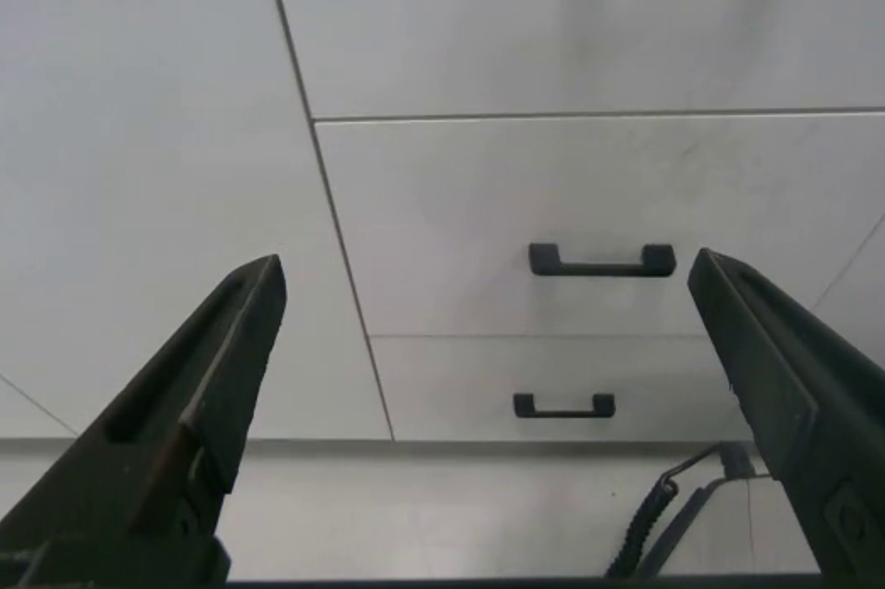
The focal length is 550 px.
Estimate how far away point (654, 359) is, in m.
0.527
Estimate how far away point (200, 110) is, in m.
0.319
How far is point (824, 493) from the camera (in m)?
0.084
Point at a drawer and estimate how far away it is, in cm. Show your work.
Location: (774, 187)
Endpoints: (342, 231), (877, 221)
Size in the image = sqrt((877 - 342)^2 + (231 - 221)^2) = 535 px
Actual size: about 38.0 cm
Depth = focal length * actual size / size in the image = 550 * 38.0 / 535 = 39.1 cm
